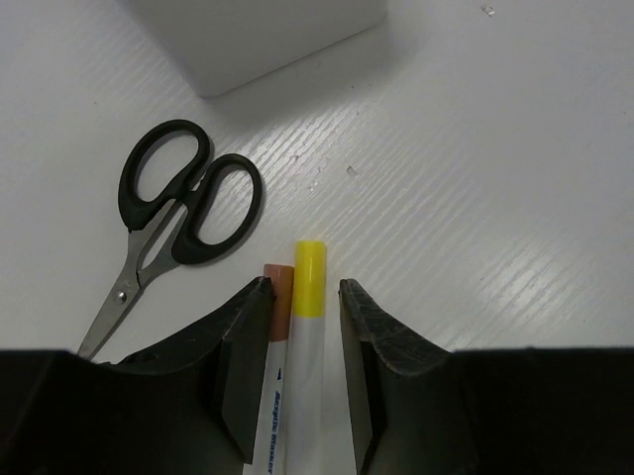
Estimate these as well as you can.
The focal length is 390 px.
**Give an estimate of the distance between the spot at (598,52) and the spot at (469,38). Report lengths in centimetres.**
5.6 centimetres

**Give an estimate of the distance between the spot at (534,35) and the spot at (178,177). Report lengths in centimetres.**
16.4 centimetres

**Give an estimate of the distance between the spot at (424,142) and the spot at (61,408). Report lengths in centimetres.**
15.8 centimetres

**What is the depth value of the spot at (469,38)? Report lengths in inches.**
6.6 inches

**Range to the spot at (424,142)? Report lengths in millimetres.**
165 millimetres

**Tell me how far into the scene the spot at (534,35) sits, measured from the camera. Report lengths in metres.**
0.166 metres

